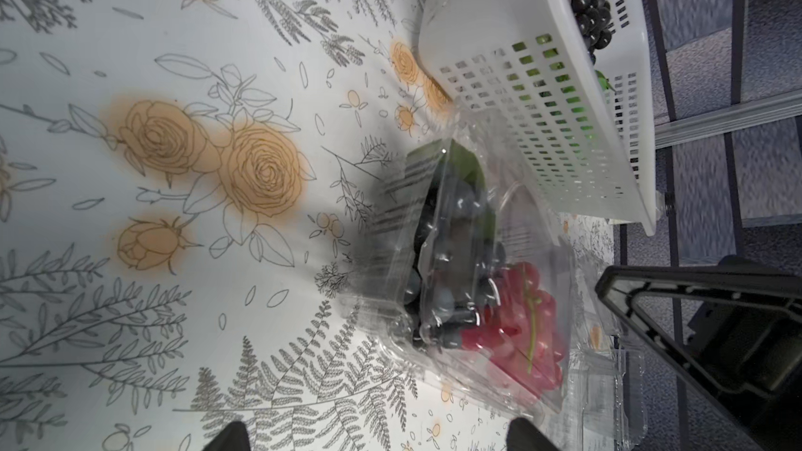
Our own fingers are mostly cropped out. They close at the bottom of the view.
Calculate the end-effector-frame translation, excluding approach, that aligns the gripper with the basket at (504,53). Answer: 79 mm to the right; 100 mm up
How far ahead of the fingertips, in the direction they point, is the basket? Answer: 162 mm
